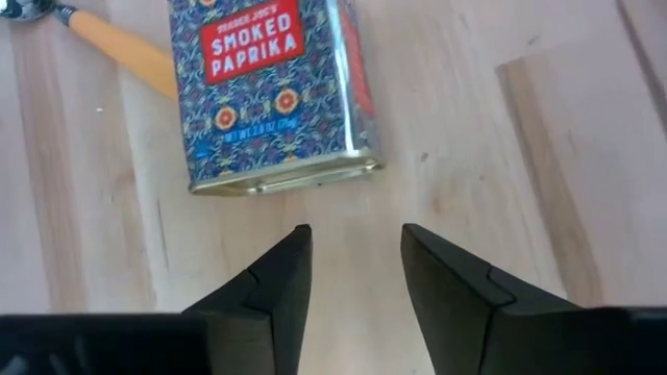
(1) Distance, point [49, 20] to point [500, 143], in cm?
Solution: It comes to 25.8 cm.
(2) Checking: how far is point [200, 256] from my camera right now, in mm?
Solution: I'd say 162 mm.
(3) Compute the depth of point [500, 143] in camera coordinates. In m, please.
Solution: About 0.127 m.
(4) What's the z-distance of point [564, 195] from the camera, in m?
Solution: I'd say 0.120 m.
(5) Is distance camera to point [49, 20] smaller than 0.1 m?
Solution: no
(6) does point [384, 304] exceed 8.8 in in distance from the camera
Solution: no
